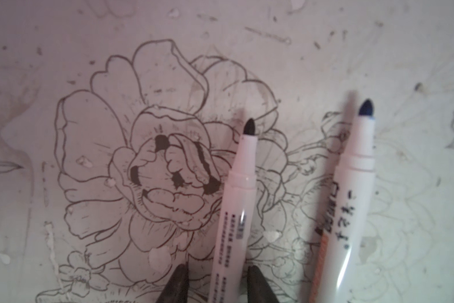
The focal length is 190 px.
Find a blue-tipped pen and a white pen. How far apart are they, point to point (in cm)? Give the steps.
Blue-tipped pen: at (341, 207), depth ≈ 7.7 cm
White pen: at (233, 207), depth ≈ 8.2 cm
Gap in the image plane ≈ 4.3 cm
Depth gap = 8.2 - 7.7 = 0.5 cm
Straight-line distance = √(gap in the image plane² + depth gap²) = √(4.3² + 0.5²) = 4.3 cm
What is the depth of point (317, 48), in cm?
7.7
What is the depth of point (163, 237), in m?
0.093
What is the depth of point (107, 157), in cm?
8.8
